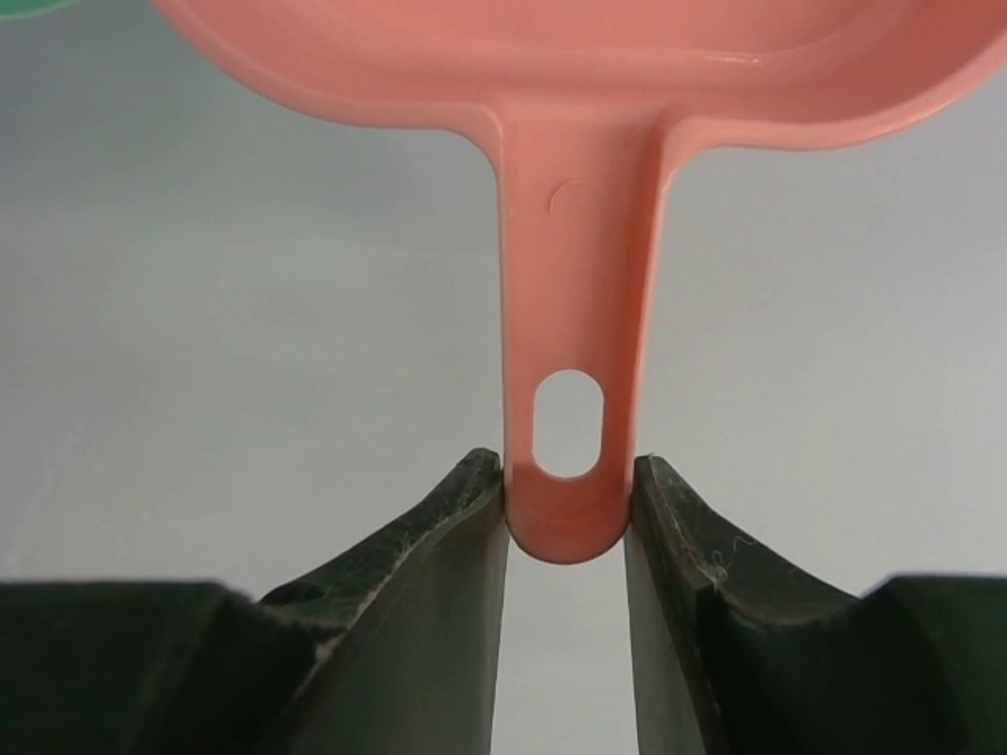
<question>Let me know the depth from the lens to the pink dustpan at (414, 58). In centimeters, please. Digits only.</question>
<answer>13.1</answer>
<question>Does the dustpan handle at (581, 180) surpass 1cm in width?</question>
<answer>yes</answer>
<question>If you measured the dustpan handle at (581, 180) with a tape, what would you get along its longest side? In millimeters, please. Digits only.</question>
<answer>81</answer>
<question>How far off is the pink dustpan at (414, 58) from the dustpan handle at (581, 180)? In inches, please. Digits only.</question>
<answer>1.9</answer>
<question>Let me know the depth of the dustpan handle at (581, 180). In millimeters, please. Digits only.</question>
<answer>111</answer>
